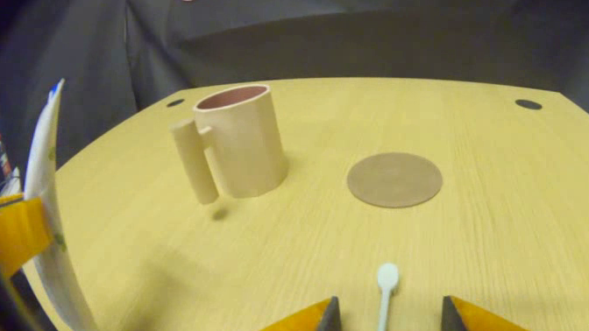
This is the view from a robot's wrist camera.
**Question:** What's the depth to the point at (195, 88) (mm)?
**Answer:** About 938 millimetres.

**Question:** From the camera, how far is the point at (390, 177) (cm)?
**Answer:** About 27.6 centimetres.

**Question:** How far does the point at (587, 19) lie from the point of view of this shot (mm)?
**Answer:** About 270 millimetres.

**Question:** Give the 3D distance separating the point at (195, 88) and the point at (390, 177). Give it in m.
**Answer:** About 0.875 metres.

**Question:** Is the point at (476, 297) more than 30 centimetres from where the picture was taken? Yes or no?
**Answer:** No.

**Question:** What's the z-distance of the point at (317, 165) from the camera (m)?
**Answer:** About 0.329 metres.

